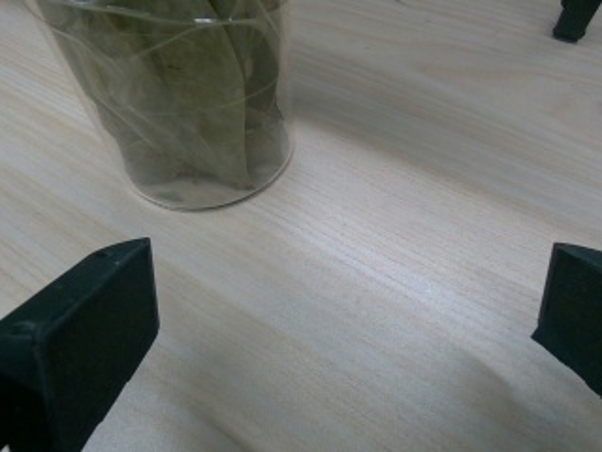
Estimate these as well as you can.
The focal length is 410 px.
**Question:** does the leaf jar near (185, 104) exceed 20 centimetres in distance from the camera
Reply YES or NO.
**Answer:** NO

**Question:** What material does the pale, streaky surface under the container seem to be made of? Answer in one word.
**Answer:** Wood

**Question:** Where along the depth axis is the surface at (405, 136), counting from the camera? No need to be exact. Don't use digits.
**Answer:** Sixteen centimetres

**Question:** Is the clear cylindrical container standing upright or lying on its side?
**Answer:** It is standing upright.

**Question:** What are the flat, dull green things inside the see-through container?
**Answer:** Dried leaves

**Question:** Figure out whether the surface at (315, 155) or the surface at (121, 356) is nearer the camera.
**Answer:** The surface at (121, 356)

